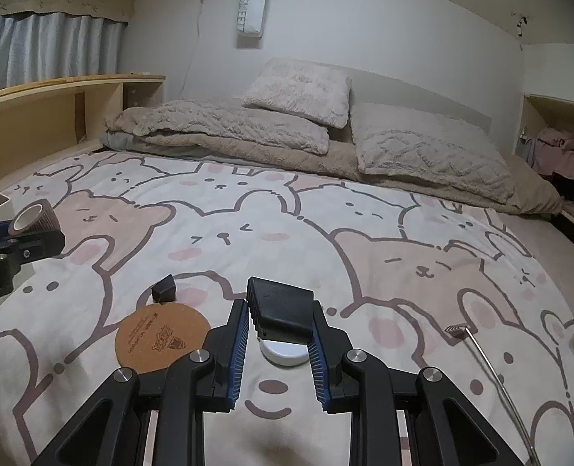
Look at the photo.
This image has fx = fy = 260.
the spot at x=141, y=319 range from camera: 21.4 cm
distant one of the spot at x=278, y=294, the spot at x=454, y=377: The spot at x=454, y=377
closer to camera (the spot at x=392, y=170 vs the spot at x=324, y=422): The spot at x=324, y=422
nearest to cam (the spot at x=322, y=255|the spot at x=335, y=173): The spot at x=322, y=255
